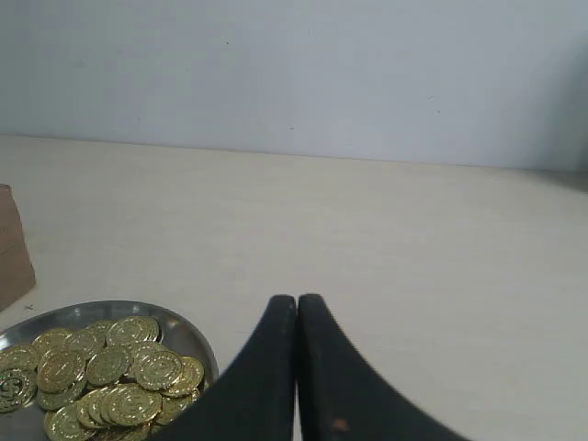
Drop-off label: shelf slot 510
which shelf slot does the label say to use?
Slot 510

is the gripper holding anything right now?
No, nothing held

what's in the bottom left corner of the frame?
A round silver-grey metal dish filled with gold-coloured coins.

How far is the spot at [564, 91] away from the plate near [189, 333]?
about 595 millimeters

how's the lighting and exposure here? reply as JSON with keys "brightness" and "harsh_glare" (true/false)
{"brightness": "moderate, slightly dim", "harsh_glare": false}

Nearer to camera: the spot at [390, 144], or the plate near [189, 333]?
the plate near [189, 333]

